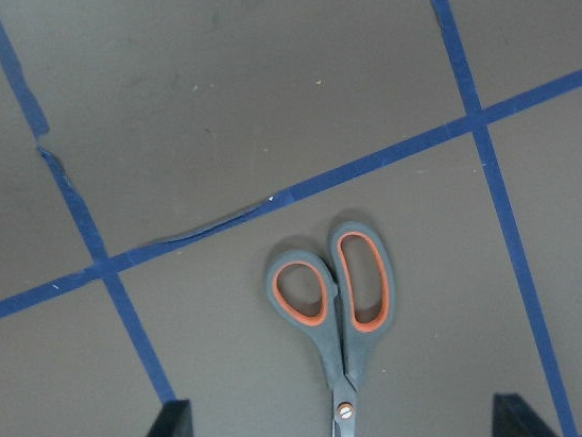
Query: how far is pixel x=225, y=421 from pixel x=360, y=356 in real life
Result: approximately 9.7 centimetres
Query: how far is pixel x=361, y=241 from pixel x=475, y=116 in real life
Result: approximately 10.3 centimetres
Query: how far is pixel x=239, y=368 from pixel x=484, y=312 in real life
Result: approximately 16.2 centimetres
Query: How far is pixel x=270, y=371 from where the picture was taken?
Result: approximately 31.3 centimetres
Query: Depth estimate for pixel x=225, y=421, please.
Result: approximately 31.6 centimetres
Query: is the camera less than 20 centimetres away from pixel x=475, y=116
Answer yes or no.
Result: no
